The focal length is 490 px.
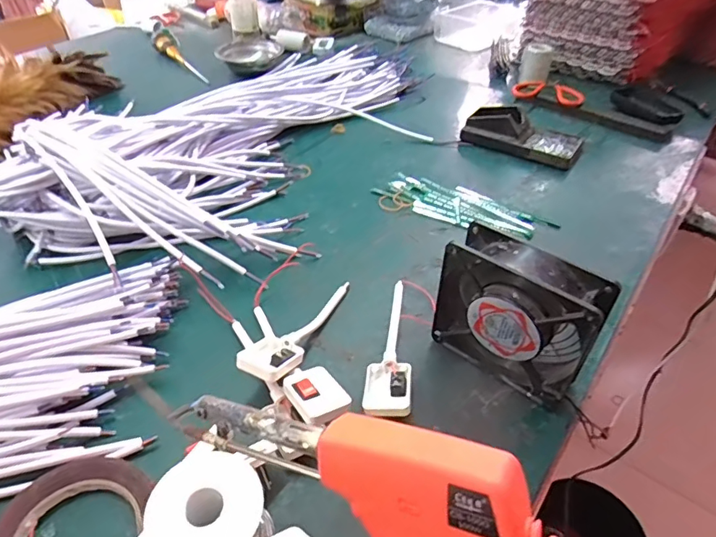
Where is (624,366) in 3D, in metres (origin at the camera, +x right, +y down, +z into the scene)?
(0.811, 0.297, 1.524)

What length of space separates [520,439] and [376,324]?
159 millimetres

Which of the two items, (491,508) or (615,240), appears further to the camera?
(615,240)

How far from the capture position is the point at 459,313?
43.6 cm

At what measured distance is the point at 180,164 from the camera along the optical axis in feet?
1.944

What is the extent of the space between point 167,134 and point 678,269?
1097mm

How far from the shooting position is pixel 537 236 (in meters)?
0.593

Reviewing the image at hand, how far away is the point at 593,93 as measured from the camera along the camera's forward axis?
944 mm

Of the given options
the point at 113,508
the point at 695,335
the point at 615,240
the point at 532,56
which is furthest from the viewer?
the point at 695,335

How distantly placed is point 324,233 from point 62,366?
11.74 inches

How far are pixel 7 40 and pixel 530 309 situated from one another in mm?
2807

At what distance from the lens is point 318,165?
2.302ft

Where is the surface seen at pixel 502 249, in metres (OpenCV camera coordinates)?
(0.113, -0.015, 0.389)

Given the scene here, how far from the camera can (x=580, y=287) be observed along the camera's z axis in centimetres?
36.6

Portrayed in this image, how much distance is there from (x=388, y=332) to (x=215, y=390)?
164 millimetres

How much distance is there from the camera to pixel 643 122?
0.749m

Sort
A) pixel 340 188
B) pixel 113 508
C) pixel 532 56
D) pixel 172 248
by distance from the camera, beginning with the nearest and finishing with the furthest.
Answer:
pixel 113 508 < pixel 172 248 < pixel 340 188 < pixel 532 56

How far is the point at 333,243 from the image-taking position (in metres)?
0.569

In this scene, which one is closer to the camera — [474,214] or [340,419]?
[340,419]

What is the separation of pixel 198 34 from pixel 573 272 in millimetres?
1084

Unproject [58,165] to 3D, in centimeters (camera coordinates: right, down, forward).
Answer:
(-29.9, -10.3, 48.1)

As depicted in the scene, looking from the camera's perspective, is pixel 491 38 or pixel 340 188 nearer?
pixel 340 188

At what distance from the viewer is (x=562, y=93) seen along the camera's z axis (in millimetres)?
845
